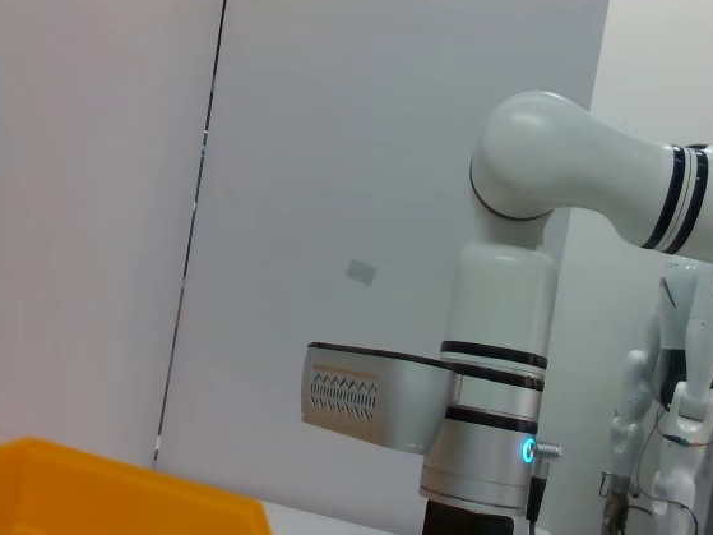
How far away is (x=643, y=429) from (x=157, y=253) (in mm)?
1906

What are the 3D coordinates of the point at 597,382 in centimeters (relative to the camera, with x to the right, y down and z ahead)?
(79.2, 37.8, 255.1)

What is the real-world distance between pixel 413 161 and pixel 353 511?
0.378 metres

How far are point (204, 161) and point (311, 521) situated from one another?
40.3 cm

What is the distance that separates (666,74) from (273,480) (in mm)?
2135

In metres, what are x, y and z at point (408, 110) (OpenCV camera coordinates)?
(0.055, -0.166, 0.823)

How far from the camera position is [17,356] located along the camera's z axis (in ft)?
2.004

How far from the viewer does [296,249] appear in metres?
0.846

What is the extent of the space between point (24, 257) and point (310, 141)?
343 millimetres

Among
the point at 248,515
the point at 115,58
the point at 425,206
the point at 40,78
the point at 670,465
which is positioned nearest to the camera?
the point at 248,515

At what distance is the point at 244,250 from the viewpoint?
85.8 cm

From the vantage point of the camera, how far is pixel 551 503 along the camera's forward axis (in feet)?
8.516

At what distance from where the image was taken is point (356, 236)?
2.735 feet

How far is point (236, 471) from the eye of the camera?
2.811 ft

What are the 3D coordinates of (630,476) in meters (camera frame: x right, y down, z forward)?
(0.817, 0.625, 2.316)

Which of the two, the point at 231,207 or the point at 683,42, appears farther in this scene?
the point at 683,42

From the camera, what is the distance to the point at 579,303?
8.423ft

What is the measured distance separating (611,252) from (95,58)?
217.3cm

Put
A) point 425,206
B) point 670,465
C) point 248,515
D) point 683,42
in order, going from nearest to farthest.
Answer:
1. point 248,515
2. point 425,206
3. point 670,465
4. point 683,42

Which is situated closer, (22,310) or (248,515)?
(248,515)

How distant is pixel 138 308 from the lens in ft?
2.562

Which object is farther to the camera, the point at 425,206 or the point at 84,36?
the point at 425,206

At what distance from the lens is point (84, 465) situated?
526 millimetres
